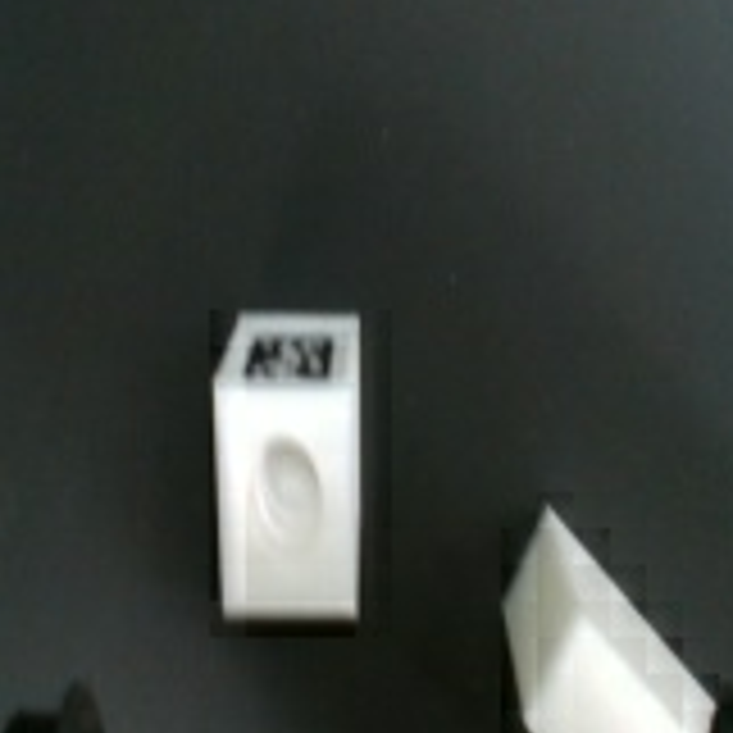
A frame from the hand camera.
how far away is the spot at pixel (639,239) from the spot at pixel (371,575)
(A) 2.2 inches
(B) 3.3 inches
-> (B)
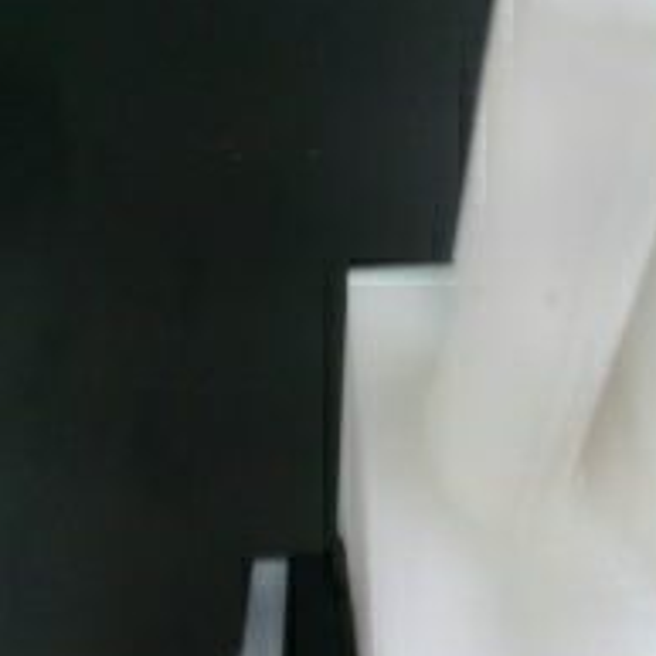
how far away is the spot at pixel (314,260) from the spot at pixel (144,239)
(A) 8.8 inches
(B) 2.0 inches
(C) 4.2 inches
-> (B)
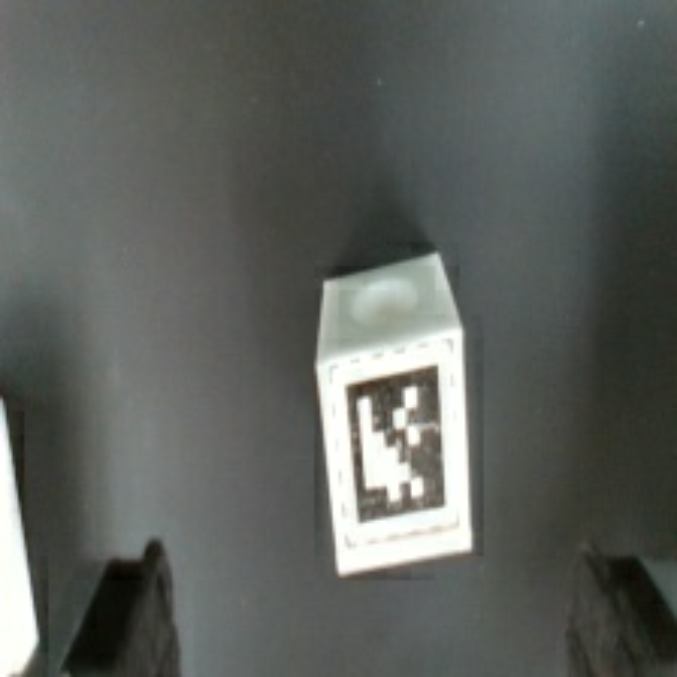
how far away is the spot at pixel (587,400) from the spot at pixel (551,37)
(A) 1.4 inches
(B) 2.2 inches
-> (B)
